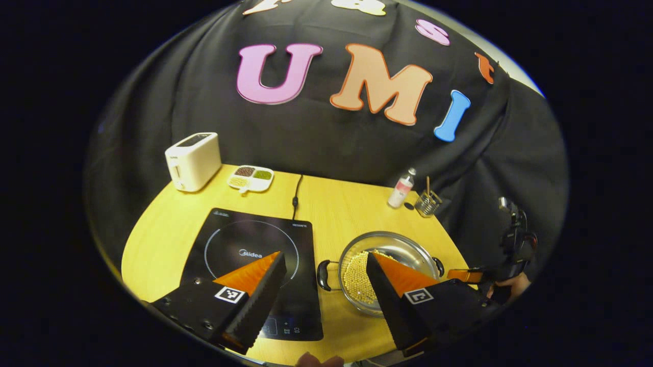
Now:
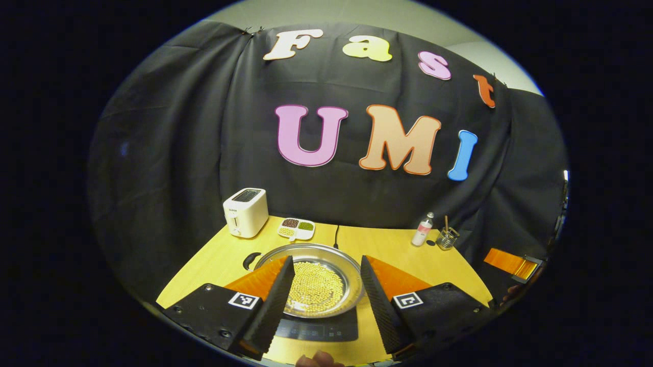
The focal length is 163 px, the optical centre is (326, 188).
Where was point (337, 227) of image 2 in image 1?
[301, 177]
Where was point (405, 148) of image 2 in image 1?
[388, 91]
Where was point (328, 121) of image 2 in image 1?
[297, 57]
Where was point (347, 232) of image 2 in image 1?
[312, 184]
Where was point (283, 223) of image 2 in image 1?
[236, 172]
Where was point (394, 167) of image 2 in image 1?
[372, 110]
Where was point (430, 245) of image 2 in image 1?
[408, 209]
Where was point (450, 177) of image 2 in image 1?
[436, 135]
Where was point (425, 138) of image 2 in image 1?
[412, 87]
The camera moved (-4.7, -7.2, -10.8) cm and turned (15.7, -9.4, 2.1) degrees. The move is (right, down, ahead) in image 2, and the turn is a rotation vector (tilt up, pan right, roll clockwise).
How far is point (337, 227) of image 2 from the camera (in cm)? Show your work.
Same point in image 1: (301, 177)
Lens distortion: too large to triangulate
Depth ≈ 73.9 cm
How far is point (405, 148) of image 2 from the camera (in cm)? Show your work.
Same point in image 1: (388, 91)
Lens distortion: too large to triangulate
Depth ≈ 61.7 cm
